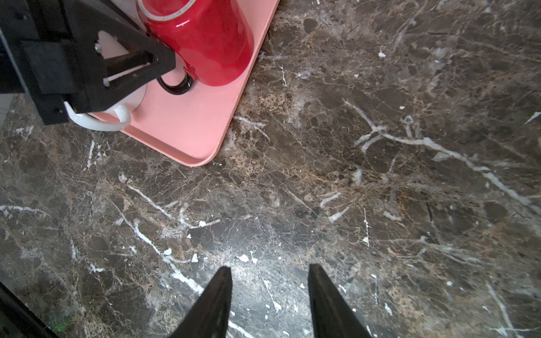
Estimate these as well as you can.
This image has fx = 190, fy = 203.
Operator: Would you say the red mug is less than 30 centimetres from the gripper's fingertips? (Y/N)
Robot: Y
Operator: the 3d offset from hand to the handle located at (177,89) in hand frame
Round it.
Robot: left by 11 centimetres / up by 6 centimetres / forward by 20 centimetres
Operator: Which horizontal and vertical shift centers the end effector on the pink tray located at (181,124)? Round it.
Robot: left by 11 centimetres / up by 2 centimetres
Operator: What's the forward offset of the pink tray from the fingertips along the tool axis? Round it.
Robot: 18 centimetres
